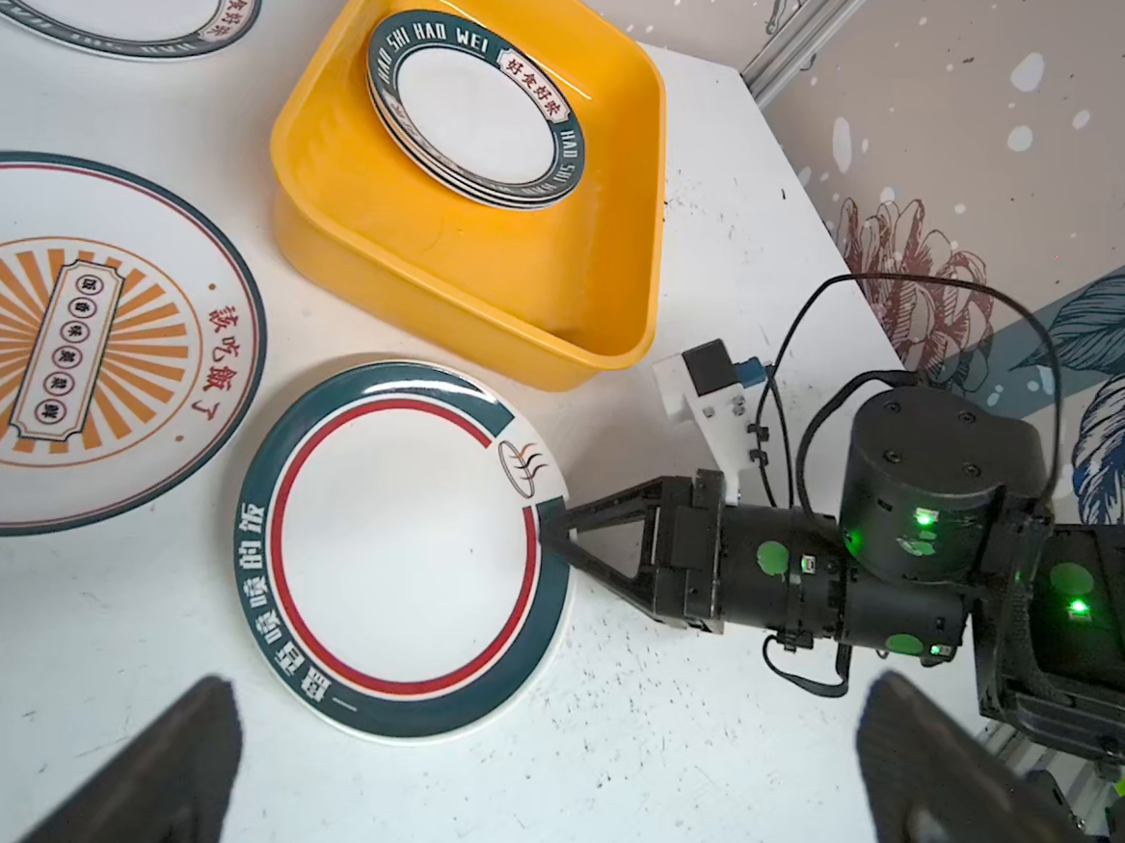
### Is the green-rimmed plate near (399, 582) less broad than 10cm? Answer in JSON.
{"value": false}

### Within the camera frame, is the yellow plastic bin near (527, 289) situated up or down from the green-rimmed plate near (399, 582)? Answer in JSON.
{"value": "up"}

